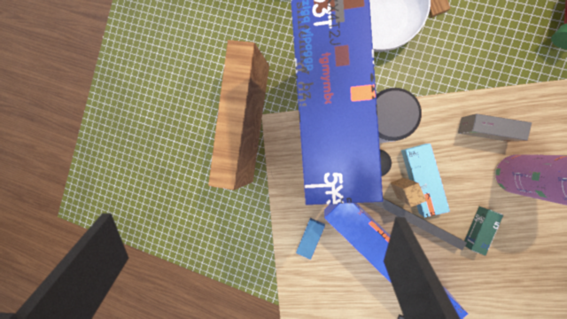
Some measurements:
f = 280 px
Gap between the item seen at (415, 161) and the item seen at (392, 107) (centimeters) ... 3
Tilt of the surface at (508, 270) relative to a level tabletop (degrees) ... 0
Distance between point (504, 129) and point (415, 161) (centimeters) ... 11
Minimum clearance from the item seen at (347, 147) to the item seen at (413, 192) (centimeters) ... 6
